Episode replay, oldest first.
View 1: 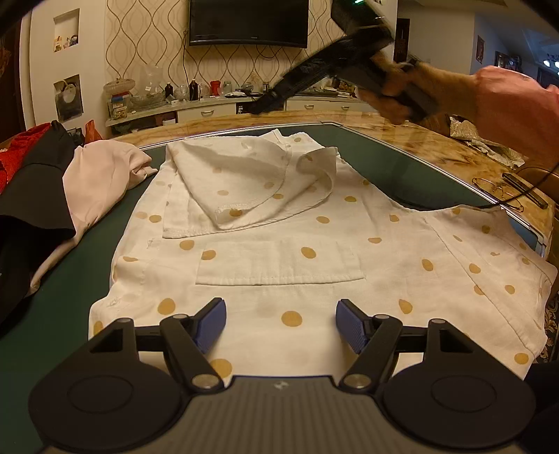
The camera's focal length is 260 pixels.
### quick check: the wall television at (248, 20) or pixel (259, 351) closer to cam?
pixel (259, 351)

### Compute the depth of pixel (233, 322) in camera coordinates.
14.5 cm

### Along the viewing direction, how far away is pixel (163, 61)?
154.8 cm

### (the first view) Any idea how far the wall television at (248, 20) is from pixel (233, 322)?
231.9 cm

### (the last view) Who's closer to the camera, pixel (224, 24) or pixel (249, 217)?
pixel (249, 217)

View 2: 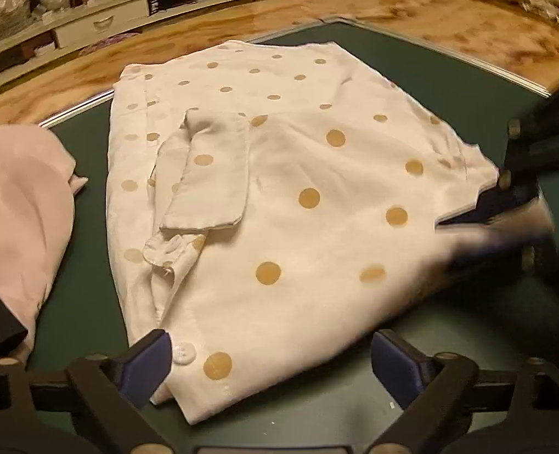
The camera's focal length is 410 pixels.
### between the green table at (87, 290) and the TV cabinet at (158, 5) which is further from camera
the TV cabinet

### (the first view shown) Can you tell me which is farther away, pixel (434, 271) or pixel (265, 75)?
pixel (265, 75)

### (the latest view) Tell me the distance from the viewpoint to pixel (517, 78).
43.7 cm

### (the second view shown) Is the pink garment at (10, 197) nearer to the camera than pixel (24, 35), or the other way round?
the pink garment at (10, 197)

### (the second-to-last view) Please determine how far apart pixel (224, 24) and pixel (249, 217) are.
215.1 cm

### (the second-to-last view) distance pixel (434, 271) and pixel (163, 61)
228.0 cm

